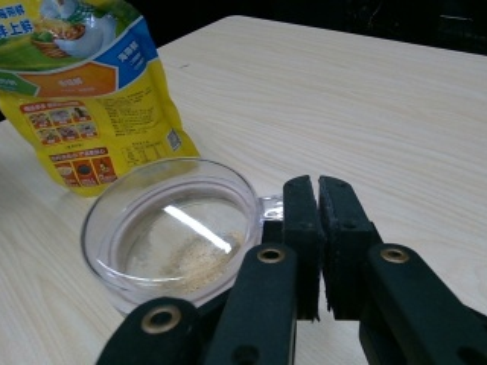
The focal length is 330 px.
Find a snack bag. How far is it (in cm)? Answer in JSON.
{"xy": [61, 55], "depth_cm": 23.4}
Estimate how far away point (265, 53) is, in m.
0.52
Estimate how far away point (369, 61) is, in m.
0.47
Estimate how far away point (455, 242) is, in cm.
24.4
